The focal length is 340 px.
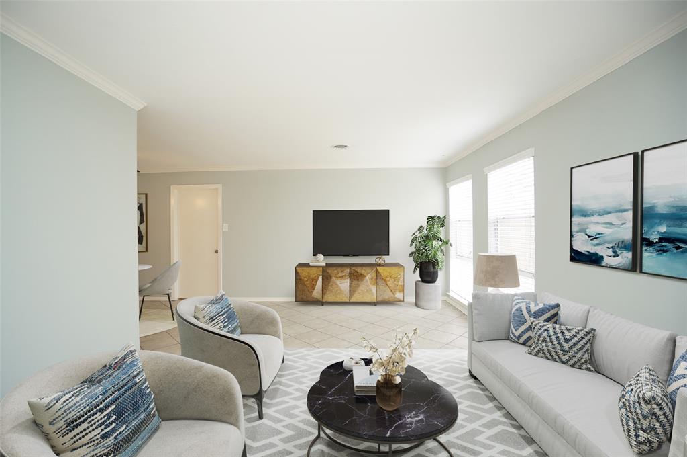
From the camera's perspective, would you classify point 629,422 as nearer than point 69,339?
Yes

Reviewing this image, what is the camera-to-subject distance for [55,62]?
2289 millimetres

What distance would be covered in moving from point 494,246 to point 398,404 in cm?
310

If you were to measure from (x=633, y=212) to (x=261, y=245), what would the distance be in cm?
538

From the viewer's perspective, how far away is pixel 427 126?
3898 millimetres

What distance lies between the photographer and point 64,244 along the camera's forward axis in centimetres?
234

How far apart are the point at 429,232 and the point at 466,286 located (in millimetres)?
1066

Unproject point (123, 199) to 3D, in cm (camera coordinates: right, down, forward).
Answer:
(-190, -25, 293)

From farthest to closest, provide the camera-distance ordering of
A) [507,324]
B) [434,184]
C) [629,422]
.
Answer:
[434,184] → [507,324] → [629,422]

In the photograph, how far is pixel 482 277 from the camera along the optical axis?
3041 millimetres

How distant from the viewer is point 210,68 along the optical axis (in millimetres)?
2482

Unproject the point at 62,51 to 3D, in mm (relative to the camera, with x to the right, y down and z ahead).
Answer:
(-1858, -1170, 2248)

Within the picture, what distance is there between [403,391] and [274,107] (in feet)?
8.71

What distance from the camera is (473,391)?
8.97 feet

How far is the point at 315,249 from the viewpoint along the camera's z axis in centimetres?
630

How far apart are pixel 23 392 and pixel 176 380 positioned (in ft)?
1.83

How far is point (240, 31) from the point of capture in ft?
6.61

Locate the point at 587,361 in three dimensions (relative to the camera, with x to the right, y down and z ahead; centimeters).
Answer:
(155, 84, 216)

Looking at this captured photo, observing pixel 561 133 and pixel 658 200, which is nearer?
pixel 658 200

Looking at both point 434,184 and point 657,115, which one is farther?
point 434,184

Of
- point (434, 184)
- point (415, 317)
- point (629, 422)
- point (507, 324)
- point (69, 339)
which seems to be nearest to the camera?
point (629, 422)

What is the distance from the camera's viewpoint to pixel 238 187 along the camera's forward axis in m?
6.37

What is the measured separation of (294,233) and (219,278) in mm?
1692
